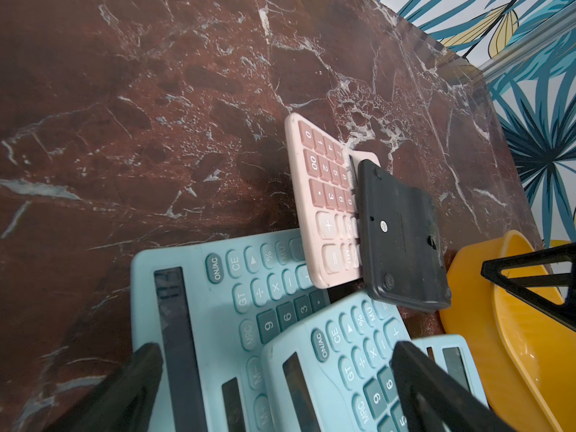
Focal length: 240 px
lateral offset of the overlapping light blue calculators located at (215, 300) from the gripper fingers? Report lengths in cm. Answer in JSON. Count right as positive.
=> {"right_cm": -3.8}
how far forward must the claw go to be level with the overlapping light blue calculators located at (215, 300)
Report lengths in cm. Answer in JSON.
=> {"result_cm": 4.8}
